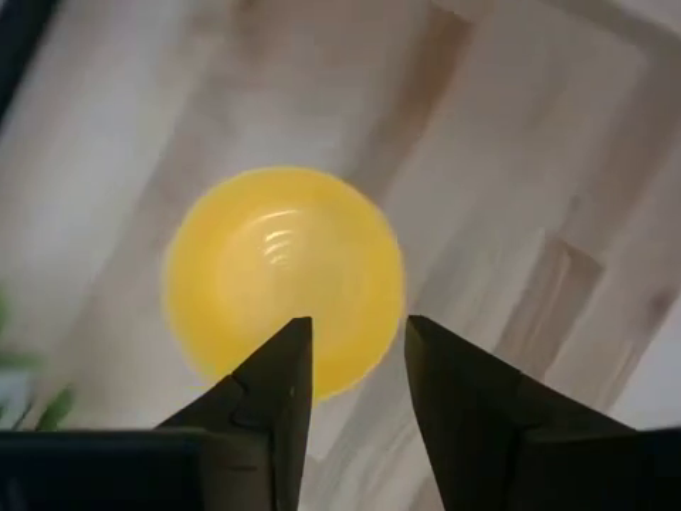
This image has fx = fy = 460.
Question: How far off is the bowl seen at (283, 277) from whoever took this picture (centimeters)?
Answer: 25.8 centimetres

Question: For this photo, is point (603, 149) or point (468, 361) closer to the camera?
Answer: point (468, 361)

Question: Give an estimate of the distance between the bowl seen at (283, 277) and point (308, 139). (Unit: centimeters)
Answer: 8.2 centimetres

Question: Any idea how far point (407, 257) is from point (603, 149) (centimeters)?
Answer: 12.7 centimetres

Question: please estimate depth for point (308, 139)
(Unit: centimeters)
Answer: 27.0 centimetres

Question: In this picture, how far from the camera is point (663, 331) (centimeters)?
Answer: 26.9 centimetres

Question: Depth estimate for point (345, 446), please. (Unit: centimeters)
Answer: 27.4 centimetres

